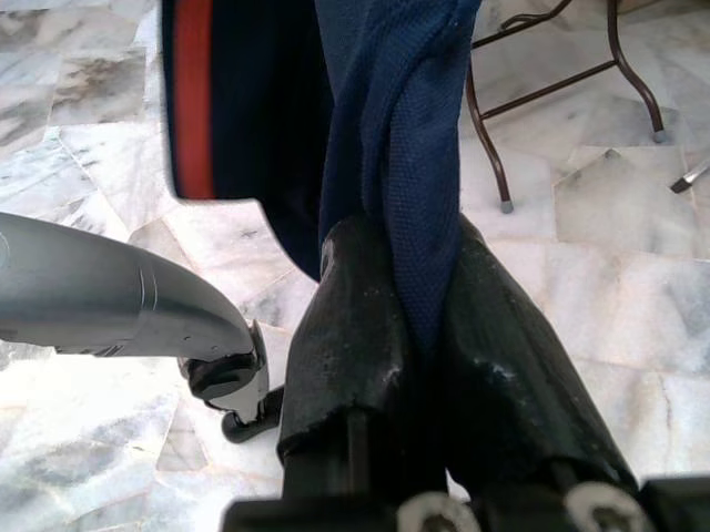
Along the camera's viewing axis, pixel (665, 330) is 82.4cm out.
The estimated depth of pixel (264, 303) from the camera is 93.5cm.
In this photo, of pixel (504, 210) and pixel (444, 80), the one closer to the camera is pixel (444, 80).
Measured from the camera, pixel (381, 137) is 6.5cm away.
Pixel (54, 464) lies at roughly 82.3cm from the camera.
The camera is separated from pixel (391, 150) by 6.4cm.
